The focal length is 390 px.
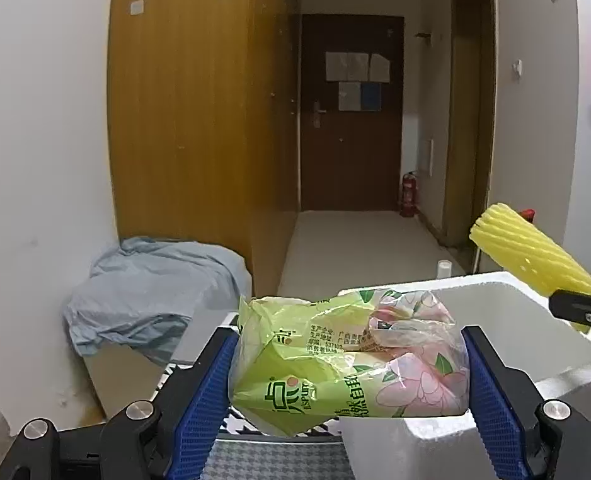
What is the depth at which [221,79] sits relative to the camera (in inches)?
52.14

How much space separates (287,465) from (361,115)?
12.400 feet

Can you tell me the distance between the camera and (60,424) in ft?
3.37

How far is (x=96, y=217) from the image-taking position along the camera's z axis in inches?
54.04

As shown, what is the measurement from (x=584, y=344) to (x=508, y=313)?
98mm

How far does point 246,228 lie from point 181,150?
399mm

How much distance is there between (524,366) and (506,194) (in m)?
1.83

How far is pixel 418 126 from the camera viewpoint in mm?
3690

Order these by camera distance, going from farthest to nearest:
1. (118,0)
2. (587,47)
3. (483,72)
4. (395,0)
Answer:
1. (395,0)
2. (483,72)
3. (118,0)
4. (587,47)

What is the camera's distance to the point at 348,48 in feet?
11.60

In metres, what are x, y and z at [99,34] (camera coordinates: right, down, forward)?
(-0.793, -0.777, 1.219)

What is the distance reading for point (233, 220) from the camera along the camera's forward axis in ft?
4.92

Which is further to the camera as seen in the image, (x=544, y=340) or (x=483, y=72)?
(x=483, y=72)

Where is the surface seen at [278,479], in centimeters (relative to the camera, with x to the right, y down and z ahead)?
(-2.3, 22.1, 31.1)

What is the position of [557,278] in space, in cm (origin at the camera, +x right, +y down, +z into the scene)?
(16.5, 2.6, 20.5)

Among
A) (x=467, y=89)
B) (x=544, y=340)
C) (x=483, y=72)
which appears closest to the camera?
(x=544, y=340)

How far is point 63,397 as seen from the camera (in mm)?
1075

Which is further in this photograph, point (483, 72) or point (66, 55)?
point (483, 72)

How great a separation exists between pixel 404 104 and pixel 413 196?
96.1 centimetres

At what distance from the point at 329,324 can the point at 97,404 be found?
60.69 inches

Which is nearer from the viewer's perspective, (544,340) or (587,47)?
(544,340)

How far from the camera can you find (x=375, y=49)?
138.29 inches

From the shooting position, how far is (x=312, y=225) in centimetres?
357.9
